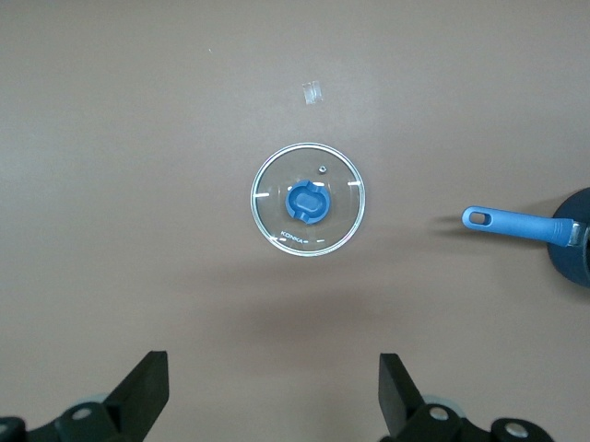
Q1. Please work out how wide the handle @ x=554, y=230 is. [inches] Number only.
A1. 1.1

Q2. What's the camera's distance to the handle @ x=554, y=230? [inches] Number only.
A2. 17.9

